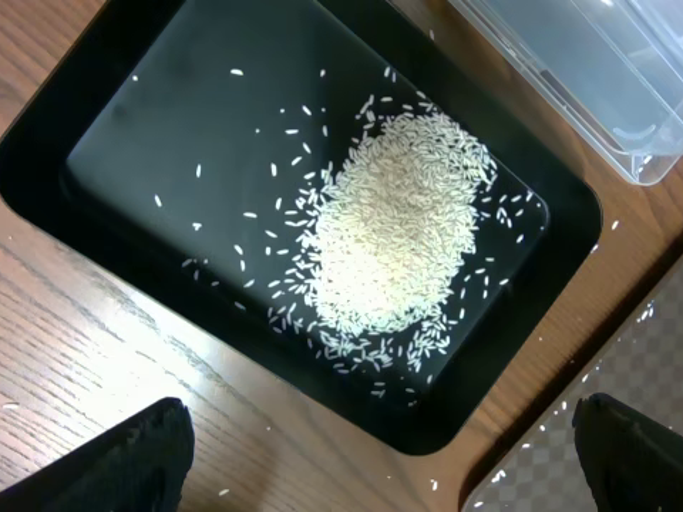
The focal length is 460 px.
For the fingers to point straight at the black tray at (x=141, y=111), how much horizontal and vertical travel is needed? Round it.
13 centimeters left / 3 centimeters up

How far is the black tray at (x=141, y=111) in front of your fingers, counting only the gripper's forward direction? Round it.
18 centimeters

